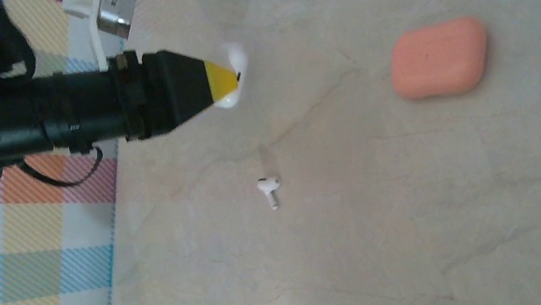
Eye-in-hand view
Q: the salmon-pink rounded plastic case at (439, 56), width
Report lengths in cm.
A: 5.9 cm.
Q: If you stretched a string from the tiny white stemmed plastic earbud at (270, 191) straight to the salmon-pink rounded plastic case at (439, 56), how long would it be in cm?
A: 19.3 cm.
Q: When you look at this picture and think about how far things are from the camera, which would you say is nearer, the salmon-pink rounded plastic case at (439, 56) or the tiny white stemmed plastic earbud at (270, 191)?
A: The salmon-pink rounded plastic case.
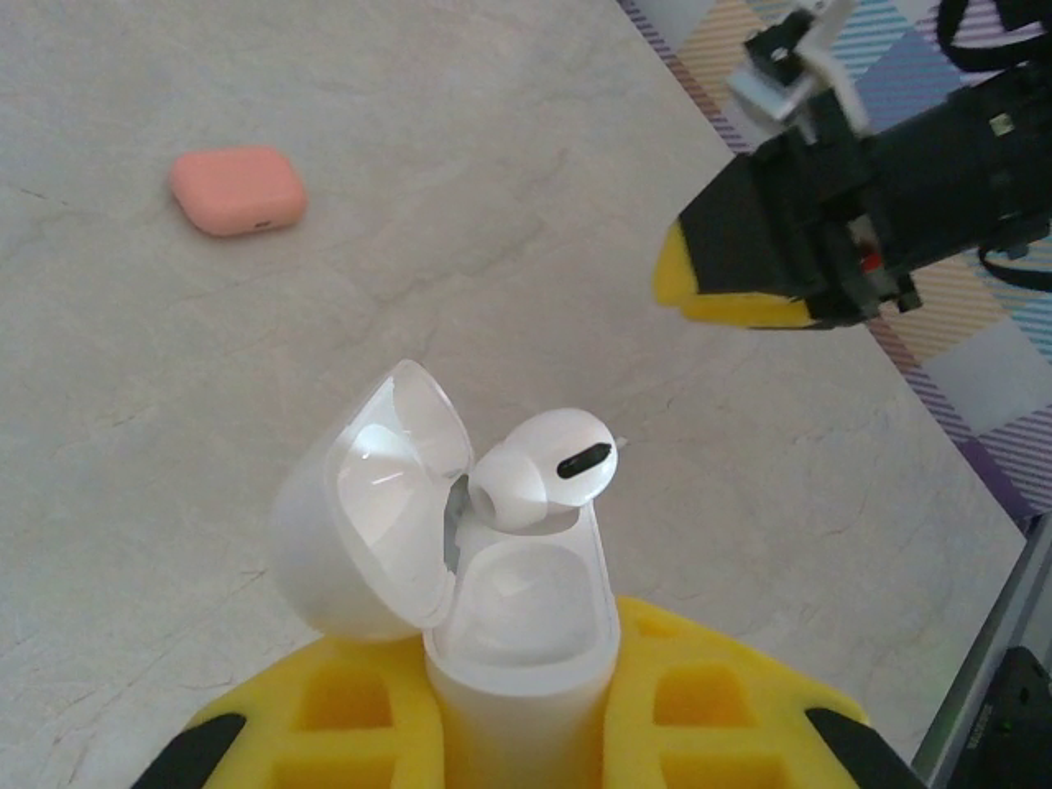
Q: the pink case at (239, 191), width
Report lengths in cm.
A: 6.1 cm.
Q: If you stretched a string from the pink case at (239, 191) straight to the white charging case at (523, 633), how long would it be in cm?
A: 30.0 cm.
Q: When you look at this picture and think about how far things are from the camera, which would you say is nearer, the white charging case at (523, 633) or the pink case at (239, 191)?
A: The white charging case.
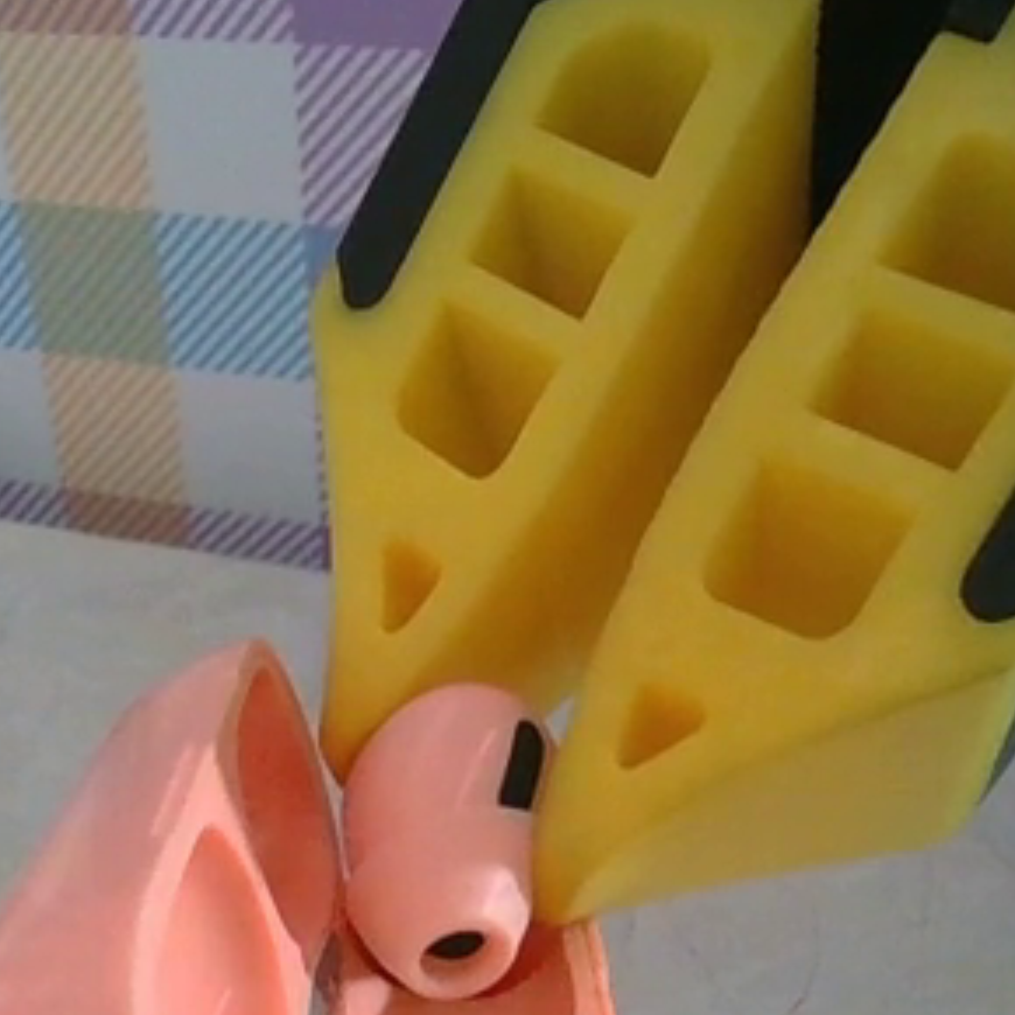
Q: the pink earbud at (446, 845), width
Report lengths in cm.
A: 1.3 cm.
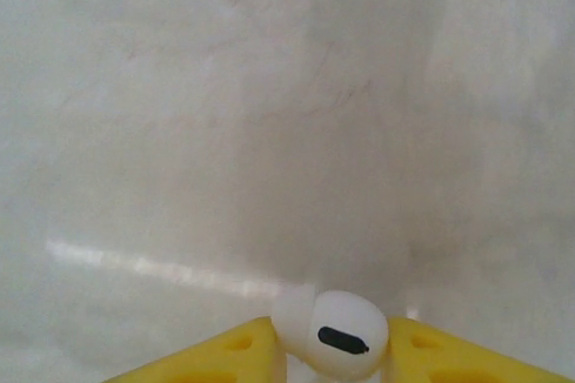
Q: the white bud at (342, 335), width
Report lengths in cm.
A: 1.5 cm.
